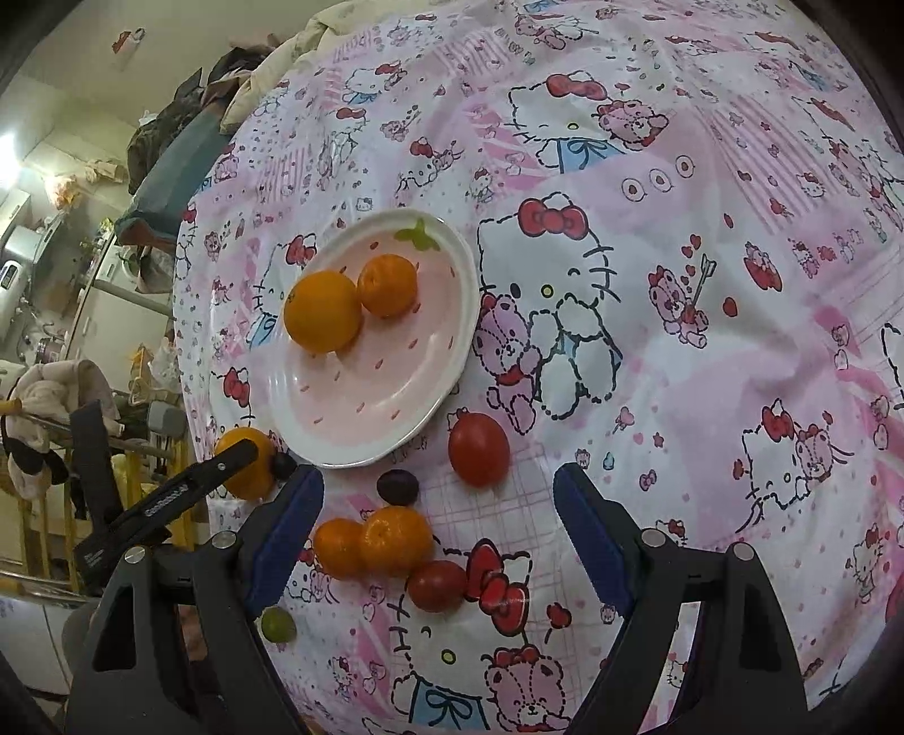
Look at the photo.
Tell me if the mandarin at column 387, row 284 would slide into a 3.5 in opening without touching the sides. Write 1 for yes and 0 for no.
1
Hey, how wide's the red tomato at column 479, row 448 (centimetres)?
Around 3.2 cm across.
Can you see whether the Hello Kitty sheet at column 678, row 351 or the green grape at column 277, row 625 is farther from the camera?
The green grape is deeper.
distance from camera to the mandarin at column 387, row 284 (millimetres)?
The depth is 226 mm.
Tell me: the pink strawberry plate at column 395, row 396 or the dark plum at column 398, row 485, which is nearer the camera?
The dark plum is closest.
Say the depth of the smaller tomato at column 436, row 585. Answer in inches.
Looks like 6.3 in.
